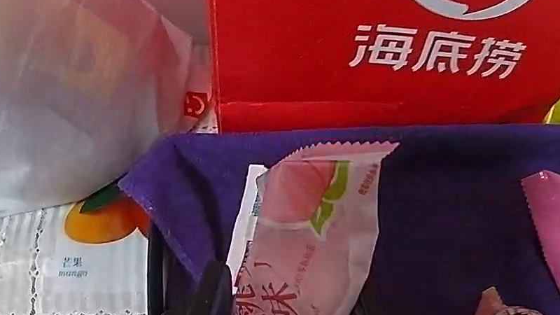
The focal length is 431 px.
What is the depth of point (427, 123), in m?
0.243
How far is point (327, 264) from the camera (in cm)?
9.5
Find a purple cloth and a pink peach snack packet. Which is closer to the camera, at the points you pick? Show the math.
Purple cloth: pixel (446, 183), depth: about 25.7 cm
Pink peach snack packet: pixel (313, 260), depth: about 9.5 cm
Comparison: 9.5 < 25.7
Closer: pink peach snack packet
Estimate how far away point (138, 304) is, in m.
0.203
